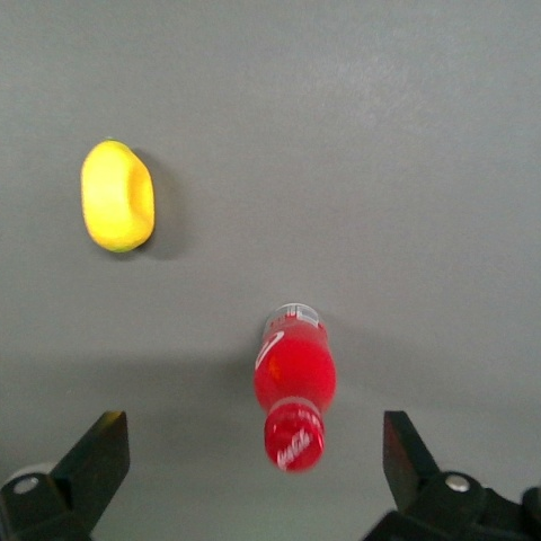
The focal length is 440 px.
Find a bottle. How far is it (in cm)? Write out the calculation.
Position in the image: (293, 380)
Opposite edges: (255, 387), (335, 387)
Apparent size = 335 - 255 = 80 px
True size ~ 4.6 cm
Distance = focal length * true size / apparent size = 440 * 4.6 / 80 = 25.3 cm
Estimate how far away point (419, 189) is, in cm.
36.2
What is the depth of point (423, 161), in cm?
35.9
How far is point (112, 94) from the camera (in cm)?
35.3
